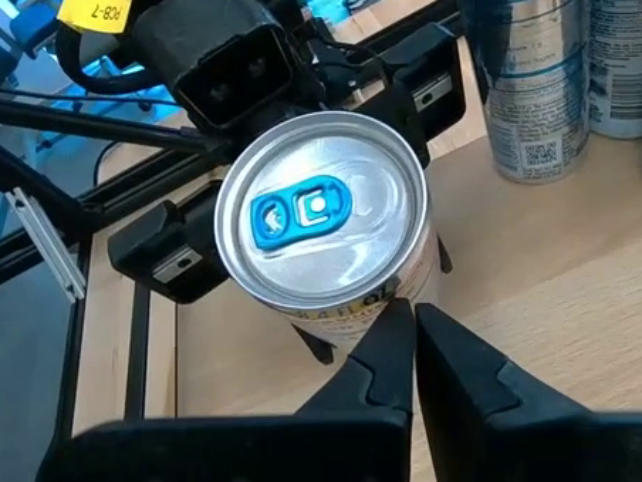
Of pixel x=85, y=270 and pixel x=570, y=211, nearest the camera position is pixel x=570, y=211.
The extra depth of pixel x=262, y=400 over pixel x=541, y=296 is 0.038 meters.
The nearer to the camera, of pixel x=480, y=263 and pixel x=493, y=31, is pixel x=493, y=31.
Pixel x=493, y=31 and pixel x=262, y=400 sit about 0.206 meters from each other.
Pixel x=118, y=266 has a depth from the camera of 0.204 meters.
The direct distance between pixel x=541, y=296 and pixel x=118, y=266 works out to 0.189 meters.
